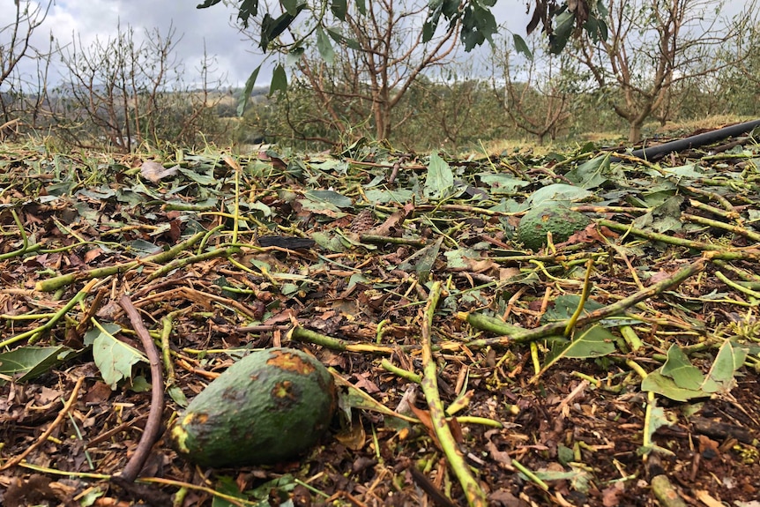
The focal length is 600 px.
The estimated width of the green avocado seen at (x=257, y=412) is six centimetres.
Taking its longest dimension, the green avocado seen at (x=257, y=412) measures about ten centimetres.
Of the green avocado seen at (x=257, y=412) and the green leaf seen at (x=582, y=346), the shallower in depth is the green avocado.
